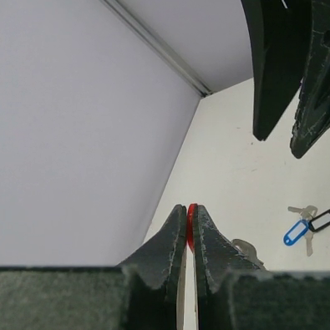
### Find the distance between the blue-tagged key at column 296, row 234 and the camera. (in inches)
18.9in

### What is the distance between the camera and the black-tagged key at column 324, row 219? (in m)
0.454m

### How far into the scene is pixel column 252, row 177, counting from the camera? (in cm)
62.6cm

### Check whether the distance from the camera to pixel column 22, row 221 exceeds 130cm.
no

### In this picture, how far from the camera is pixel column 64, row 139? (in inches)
29.3in

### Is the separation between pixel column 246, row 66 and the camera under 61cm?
no

